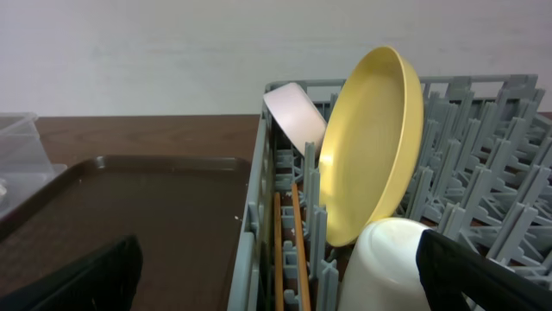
Only counting the approach direction, the grey rack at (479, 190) is forward of the fingertip plane by 16cm.
To line up with the white bowl at (297, 117), the gripper must shift right.
Measured left/right from the fingertips, the brown board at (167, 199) sits 14cm to the left.
